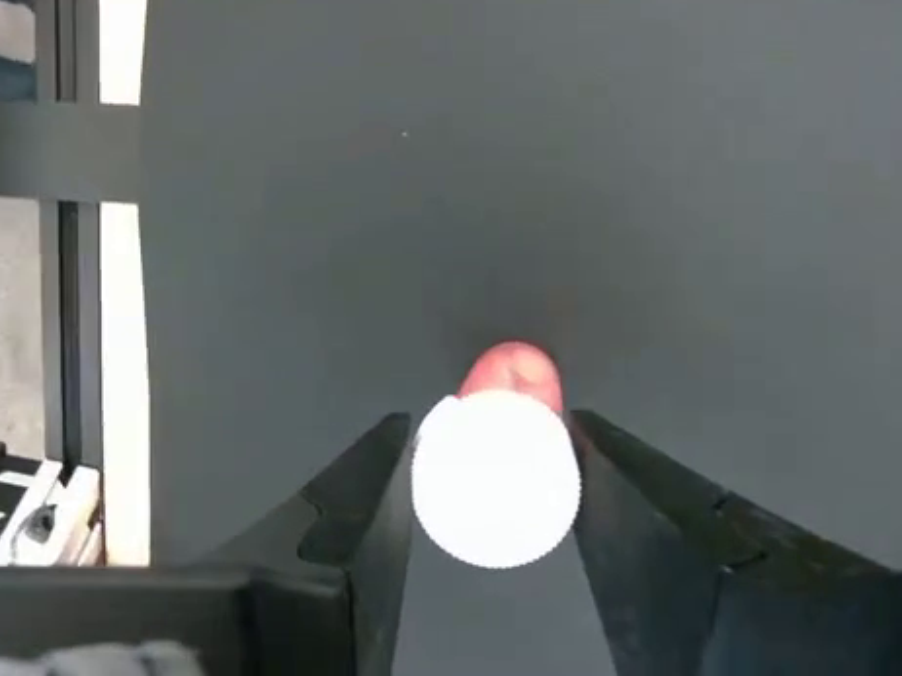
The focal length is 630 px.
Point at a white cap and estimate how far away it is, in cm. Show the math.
Position in the image: (496, 481)
Edge pixels: (496, 391), (496, 567)
Span in pixels = 567 - 391 = 176 px
Actual span ≈ 2.6 cm
Distance = focal length × actual span / span in pixels = 630 × 2.6 / 176 = 9.3 cm
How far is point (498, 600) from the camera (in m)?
0.17
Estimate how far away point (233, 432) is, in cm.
17.1
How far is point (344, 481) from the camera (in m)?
0.08
